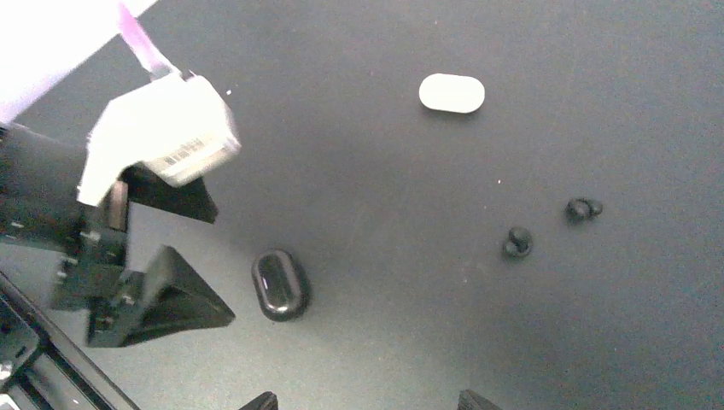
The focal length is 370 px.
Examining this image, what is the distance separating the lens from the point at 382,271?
32.5 cm

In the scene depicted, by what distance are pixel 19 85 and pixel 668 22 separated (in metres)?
0.888

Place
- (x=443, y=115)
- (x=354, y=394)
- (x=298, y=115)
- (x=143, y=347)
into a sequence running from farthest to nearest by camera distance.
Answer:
(x=298, y=115)
(x=443, y=115)
(x=143, y=347)
(x=354, y=394)

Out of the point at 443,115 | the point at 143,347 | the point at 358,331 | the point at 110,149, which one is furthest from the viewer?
the point at 443,115

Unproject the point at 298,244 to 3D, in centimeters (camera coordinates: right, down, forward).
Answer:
(-5.6, 3.6, 35.1)

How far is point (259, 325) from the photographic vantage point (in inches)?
12.52

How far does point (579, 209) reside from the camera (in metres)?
0.313

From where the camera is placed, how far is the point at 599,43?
0.414m

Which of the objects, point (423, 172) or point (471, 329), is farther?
point (423, 172)

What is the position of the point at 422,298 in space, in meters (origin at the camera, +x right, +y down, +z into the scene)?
(0.054, 0.077, 0.308)

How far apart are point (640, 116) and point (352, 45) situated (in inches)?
13.02

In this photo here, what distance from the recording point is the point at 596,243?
0.307 meters

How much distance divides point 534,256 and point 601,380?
99mm

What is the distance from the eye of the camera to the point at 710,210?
30.6cm

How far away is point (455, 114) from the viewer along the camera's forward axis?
1.300ft

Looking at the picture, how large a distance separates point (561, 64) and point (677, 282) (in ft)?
0.820

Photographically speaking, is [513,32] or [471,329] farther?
[513,32]

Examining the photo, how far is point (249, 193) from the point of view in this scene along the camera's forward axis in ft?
1.271

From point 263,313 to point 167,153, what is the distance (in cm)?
18.1

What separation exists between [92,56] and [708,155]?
0.780 meters

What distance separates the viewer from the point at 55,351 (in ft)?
1.096

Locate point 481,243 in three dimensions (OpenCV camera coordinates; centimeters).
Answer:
(10.8, 3.2, 32.3)

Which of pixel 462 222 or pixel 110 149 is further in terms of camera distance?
pixel 462 222
